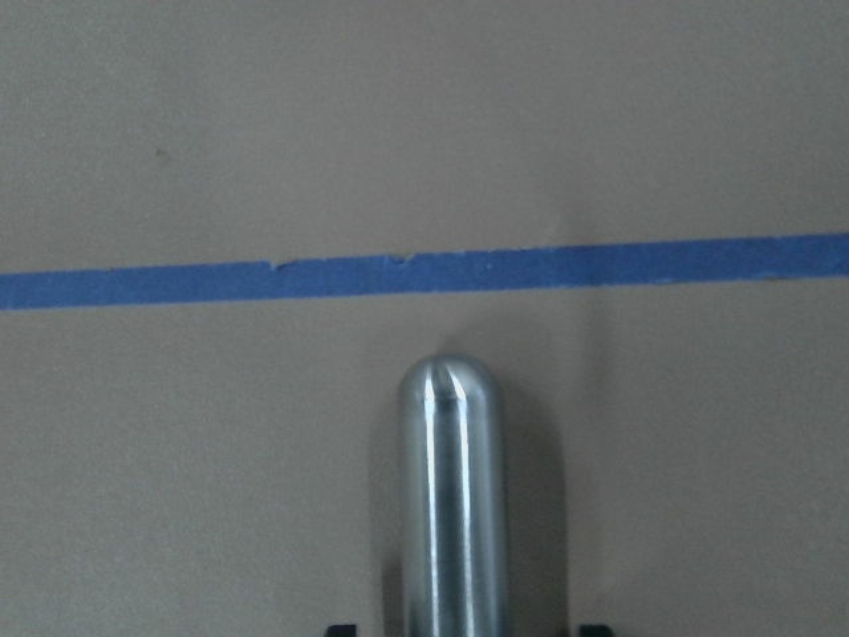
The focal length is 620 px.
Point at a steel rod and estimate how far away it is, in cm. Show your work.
Position in the image: (451, 504)
Edge pixels: (405, 497), (504, 495)
Apparent size = sqrt((504 - 405)**2 + (497 - 495)**2) = 99 px
Actual size ~ 2.3 cm
Depth = focal length * actual size / apparent size = 620 * 2.3 / 99 = 14.4 cm
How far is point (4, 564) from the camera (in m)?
0.173
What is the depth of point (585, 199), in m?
0.147
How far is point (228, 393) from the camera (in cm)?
16.1
